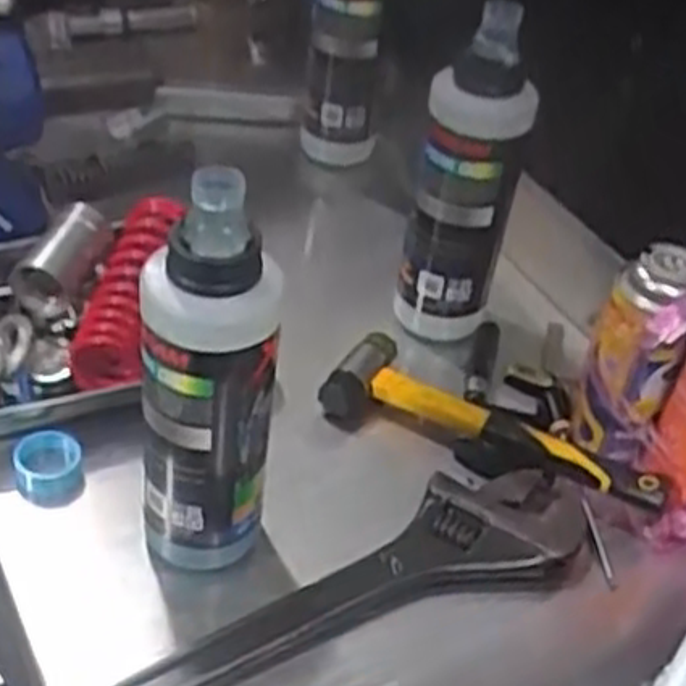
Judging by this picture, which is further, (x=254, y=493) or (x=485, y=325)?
(x=485, y=325)

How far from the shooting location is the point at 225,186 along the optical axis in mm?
575

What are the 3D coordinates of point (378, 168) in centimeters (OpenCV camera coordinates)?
(4.1, -20.2, 127.2)

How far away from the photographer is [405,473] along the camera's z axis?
0.88 metres

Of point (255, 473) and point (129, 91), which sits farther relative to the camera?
point (129, 91)

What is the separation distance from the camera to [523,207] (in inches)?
36.29

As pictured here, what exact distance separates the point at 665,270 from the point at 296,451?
315 millimetres

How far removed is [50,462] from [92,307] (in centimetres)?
14.1

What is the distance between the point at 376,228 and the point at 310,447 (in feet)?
1.75

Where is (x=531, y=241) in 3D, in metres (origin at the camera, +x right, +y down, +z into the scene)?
(0.165, -0.089, 0.962)

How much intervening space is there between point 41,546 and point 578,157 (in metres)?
0.54

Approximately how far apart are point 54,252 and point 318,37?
40.5 centimetres

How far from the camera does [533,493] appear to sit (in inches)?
32.05

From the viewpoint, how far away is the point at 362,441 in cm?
88.1

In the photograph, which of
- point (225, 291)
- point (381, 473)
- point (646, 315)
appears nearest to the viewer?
point (225, 291)

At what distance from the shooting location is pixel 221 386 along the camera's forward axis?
63.0cm

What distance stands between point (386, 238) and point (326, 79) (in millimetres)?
267

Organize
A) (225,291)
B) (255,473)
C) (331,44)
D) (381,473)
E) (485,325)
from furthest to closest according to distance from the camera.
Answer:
(331,44) > (485,325) > (381,473) > (255,473) > (225,291)

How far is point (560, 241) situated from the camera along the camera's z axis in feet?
3.19

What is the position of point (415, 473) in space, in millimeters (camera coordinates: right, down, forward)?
(59, 106, 876)

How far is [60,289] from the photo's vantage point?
888mm

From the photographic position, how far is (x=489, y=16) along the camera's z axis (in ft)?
2.66
